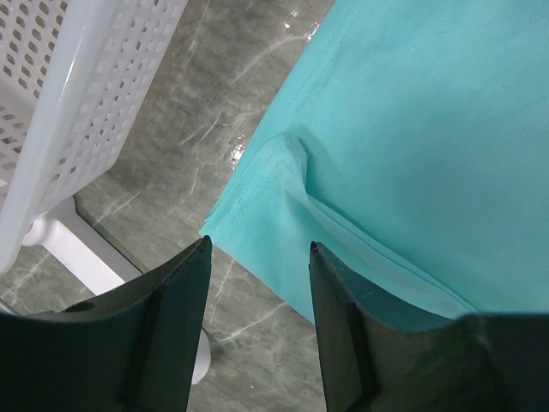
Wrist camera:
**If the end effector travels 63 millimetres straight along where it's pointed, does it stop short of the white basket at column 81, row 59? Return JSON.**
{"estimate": false}

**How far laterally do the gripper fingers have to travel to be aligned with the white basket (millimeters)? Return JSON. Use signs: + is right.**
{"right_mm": -62}

